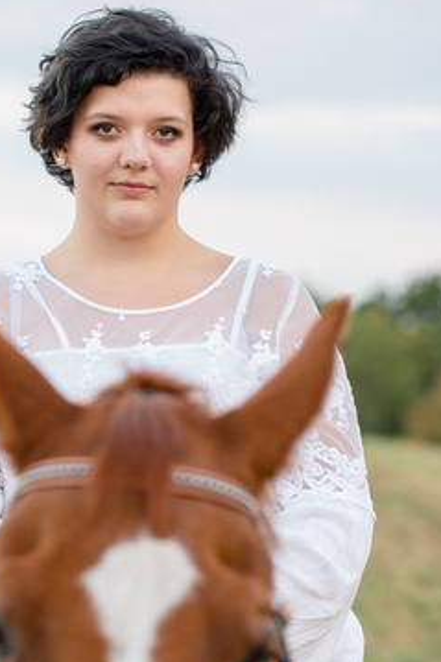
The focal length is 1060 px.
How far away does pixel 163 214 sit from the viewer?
3.09 metres

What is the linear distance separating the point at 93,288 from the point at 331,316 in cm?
124

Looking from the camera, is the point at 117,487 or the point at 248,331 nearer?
the point at 117,487

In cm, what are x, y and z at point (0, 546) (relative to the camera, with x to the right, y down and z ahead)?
(-34, 34, 162)

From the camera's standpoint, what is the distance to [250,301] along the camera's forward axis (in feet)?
9.79

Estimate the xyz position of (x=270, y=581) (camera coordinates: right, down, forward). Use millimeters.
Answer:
(80, 405, 1696)

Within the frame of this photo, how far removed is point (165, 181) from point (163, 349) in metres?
0.53

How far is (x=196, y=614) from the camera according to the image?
148cm

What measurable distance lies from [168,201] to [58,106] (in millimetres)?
456

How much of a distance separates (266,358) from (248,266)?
37 centimetres

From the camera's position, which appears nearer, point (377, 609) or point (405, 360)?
point (377, 609)

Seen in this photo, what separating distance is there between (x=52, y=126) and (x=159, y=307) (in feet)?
2.27

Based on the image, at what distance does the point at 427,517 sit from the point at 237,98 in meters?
17.0

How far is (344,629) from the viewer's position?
2.93 meters

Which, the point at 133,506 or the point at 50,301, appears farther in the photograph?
the point at 50,301

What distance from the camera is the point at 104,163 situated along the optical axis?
302 centimetres

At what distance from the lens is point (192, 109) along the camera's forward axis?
129 inches

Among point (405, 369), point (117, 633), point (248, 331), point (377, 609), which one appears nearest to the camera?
point (117, 633)

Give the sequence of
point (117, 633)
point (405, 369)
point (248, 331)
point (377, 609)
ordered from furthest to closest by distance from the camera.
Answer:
point (405, 369) → point (377, 609) → point (248, 331) → point (117, 633)

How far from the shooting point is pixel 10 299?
9.75 feet

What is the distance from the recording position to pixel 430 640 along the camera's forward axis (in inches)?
482

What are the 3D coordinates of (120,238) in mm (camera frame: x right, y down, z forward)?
(-291, -269, 3085)

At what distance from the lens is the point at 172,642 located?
1.46m
